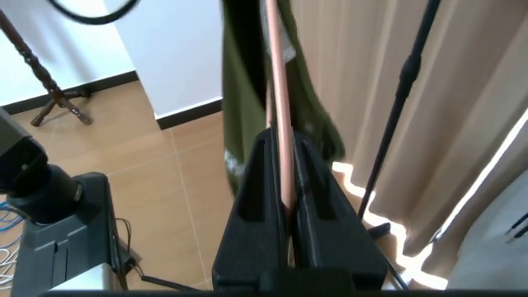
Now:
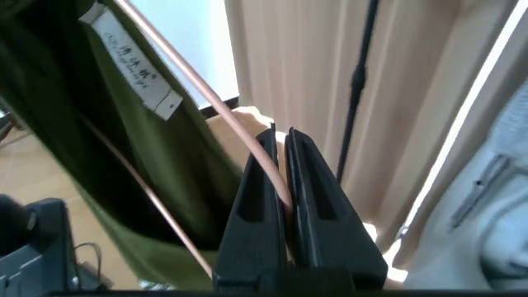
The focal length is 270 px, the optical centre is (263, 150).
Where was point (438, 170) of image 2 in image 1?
[489, 172]
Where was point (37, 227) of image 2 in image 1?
[82, 199]
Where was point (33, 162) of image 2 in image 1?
[72, 138]
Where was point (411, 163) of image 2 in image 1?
[457, 163]
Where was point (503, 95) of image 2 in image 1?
out of view
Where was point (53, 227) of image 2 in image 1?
[96, 200]
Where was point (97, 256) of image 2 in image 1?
[127, 232]
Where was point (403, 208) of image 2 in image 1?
[442, 210]
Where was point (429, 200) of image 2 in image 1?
[474, 204]
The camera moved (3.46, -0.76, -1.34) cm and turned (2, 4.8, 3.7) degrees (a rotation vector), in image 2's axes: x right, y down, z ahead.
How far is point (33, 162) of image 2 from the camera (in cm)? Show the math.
In image 1: (72, 138)
Lens distortion: small
With the camera's turn undone = (72, 138) rotated by (-2, -4.8, -3.7) degrees = (36, 161)
Parallax in x = 36 − 33 = 3 px, too small to triangulate
Depth ≈ 174.9 cm
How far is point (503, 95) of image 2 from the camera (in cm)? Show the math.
In image 1: out of view, so can't triangulate
Depth ≈ 47.6 cm
